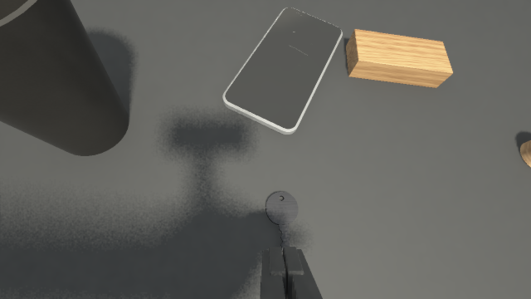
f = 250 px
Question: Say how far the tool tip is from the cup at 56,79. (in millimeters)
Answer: Something like 143 mm.

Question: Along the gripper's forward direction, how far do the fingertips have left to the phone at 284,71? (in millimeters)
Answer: Something like 128 mm.

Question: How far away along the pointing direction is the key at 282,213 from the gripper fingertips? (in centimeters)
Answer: Looks like 6.6 cm.

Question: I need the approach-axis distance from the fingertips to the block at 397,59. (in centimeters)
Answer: 12.8 cm more.

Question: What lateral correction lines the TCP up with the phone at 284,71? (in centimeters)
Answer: Around 1.3 cm to the right.

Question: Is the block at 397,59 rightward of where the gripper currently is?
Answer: Yes

